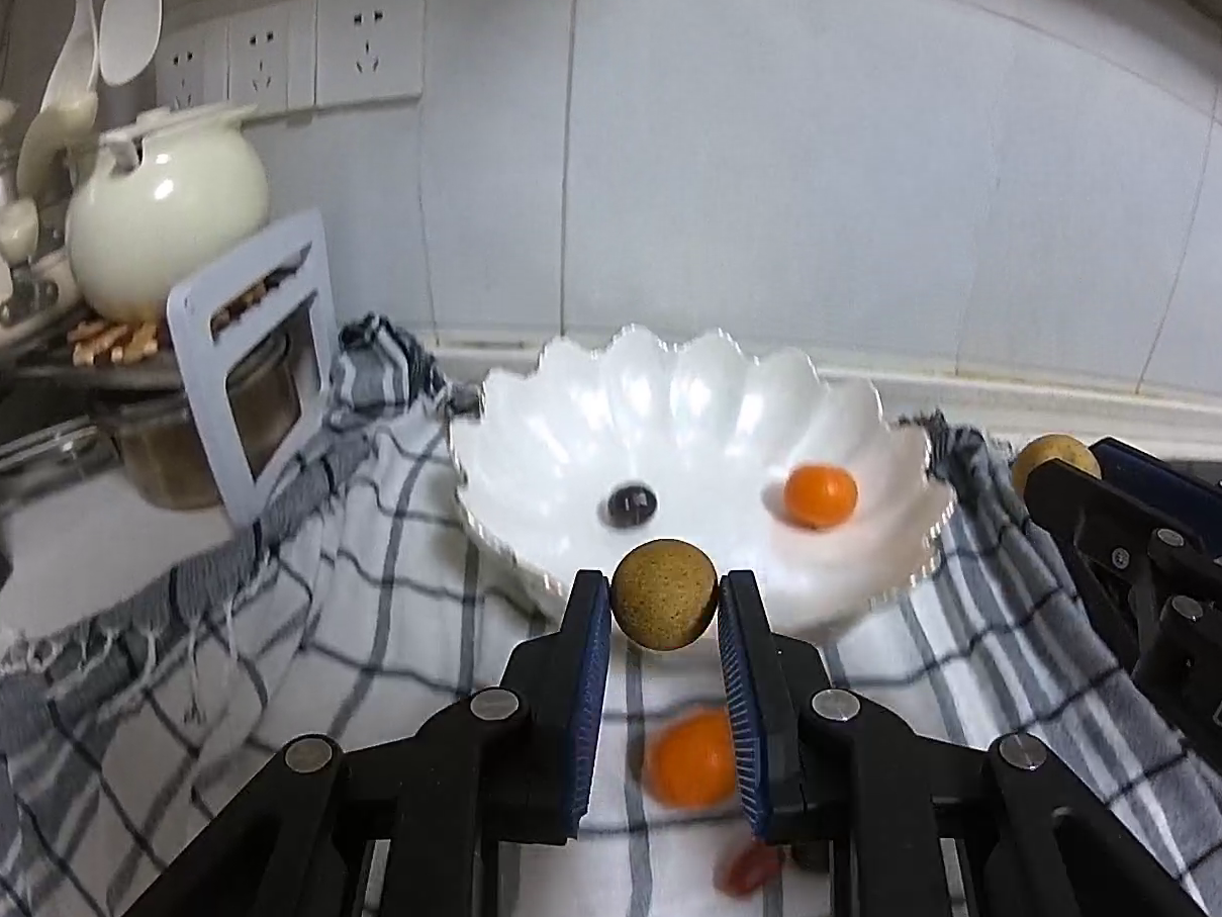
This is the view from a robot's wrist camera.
left or right: which way does the dark grape go to reach the checked cloth @ (317, 653)?
Answer:
left
does moving the dark grape to the red date mean bringing it closer to the camera or farther from the camera?
Answer:
closer
The brown longan is where the checked cloth @ (317, 653) has to end up. Which way does it move, left or right?
Answer:
right
Is the dark grape to the left or right of the cream teapot in the image?
Answer:
right
